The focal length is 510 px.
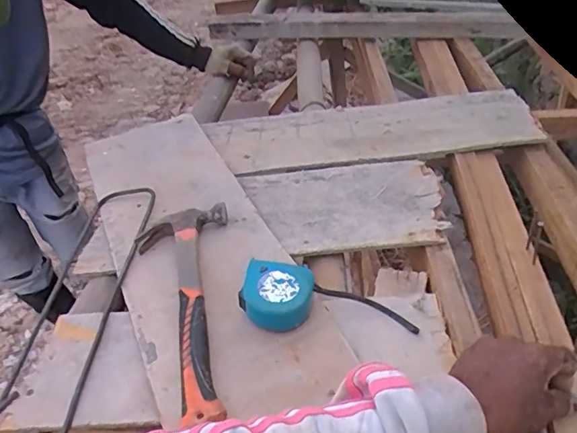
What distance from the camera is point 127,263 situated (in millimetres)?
683

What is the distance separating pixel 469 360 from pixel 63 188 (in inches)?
49.06

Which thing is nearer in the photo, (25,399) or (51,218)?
(25,399)

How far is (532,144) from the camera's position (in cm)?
85.5

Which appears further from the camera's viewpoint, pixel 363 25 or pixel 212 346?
pixel 363 25

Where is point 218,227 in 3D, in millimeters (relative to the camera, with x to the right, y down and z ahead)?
(-98, 16, 718)

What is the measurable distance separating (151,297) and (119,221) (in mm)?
193

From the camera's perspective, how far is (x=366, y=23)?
1.373 m

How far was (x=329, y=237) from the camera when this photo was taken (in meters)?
0.701

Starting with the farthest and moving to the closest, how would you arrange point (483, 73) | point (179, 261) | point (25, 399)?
point (483, 73) → point (179, 261) → point (25, 399)

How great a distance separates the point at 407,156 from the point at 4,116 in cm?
98.9

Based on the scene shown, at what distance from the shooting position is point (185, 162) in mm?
878

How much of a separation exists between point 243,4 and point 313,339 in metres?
2.148

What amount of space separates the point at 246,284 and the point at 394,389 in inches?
9.24

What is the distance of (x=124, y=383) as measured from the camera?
21.34 inches

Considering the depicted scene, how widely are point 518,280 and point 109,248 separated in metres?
0.540

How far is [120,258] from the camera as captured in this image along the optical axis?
0.700 m

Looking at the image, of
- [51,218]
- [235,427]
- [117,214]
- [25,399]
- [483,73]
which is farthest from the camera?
[51,218]

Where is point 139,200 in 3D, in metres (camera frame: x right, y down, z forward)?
(-0.232, -0.025, 0.796)

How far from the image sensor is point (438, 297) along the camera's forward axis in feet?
1.982

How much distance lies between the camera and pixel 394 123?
953 millimetres

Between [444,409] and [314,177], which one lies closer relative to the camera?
[444,409]

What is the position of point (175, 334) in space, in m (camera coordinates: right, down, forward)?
(-0.126, 0.131, 0.565)
